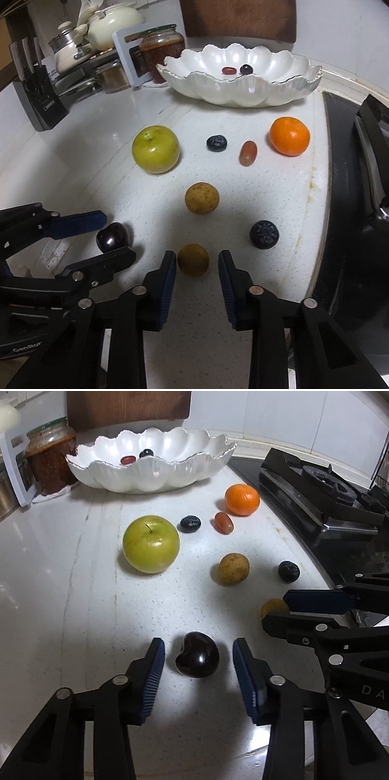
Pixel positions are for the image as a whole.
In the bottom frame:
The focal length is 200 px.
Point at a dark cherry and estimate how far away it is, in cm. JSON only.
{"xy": [197, 655], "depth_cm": 11.3}
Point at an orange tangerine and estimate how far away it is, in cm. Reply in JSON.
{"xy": [242, 499], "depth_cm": 21.9}
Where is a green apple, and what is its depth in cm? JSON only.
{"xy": [151, 544], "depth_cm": 14.3}
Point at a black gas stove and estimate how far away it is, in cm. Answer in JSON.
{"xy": [324, 500], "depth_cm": 21.8}
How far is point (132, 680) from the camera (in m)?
0.08
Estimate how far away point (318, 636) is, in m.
0.09
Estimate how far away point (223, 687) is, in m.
0.12
